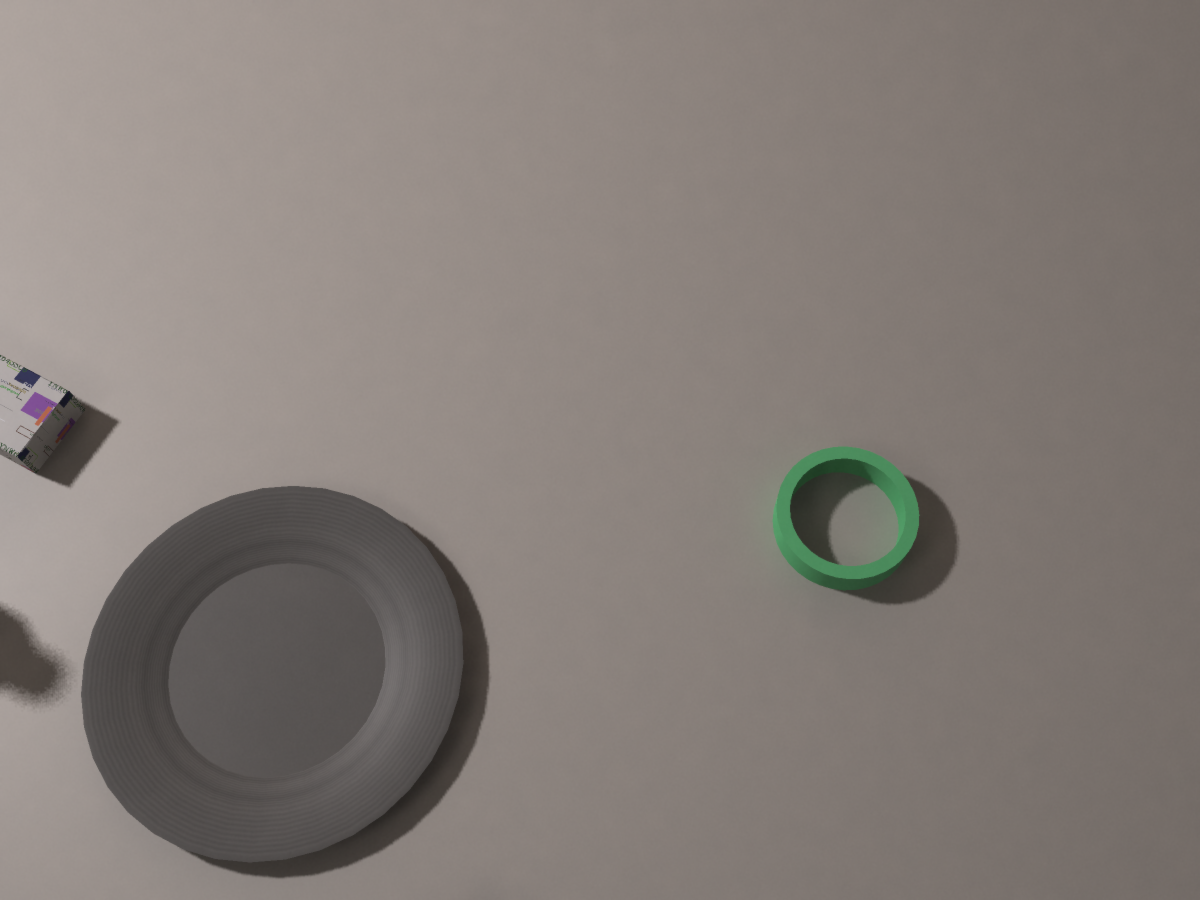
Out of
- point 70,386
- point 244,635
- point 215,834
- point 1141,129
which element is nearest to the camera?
point 215,834

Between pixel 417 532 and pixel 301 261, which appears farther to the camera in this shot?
pixel 301 261

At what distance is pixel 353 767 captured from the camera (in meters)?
0.793

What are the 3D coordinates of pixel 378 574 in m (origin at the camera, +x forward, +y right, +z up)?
(0.843, -0.147, -0.083)

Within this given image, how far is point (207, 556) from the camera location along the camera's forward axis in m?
0.850

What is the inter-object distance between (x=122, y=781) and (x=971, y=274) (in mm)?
678

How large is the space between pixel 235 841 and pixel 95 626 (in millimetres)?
172

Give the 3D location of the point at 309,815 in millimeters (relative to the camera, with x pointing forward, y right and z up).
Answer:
(779, -178, -224)

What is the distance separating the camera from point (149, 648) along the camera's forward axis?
827mm

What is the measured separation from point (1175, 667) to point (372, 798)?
517mm

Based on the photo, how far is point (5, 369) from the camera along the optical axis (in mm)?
888

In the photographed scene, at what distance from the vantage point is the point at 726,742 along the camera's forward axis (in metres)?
0.803

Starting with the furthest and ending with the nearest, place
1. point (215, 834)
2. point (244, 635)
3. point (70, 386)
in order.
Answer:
point (70, 386)
point (244, 635)
point (215, 834)

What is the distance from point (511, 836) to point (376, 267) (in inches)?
16.77

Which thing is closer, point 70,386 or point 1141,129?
point 70,386

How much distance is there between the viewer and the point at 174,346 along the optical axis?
0.927 m

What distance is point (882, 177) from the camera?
974mm

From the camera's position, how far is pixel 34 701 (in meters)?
0.823

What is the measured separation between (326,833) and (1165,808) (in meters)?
0.515

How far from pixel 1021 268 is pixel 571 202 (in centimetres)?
33.9

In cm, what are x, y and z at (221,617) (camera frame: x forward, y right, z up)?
(83.9, -25.0, -11.1)

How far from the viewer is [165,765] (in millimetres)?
795
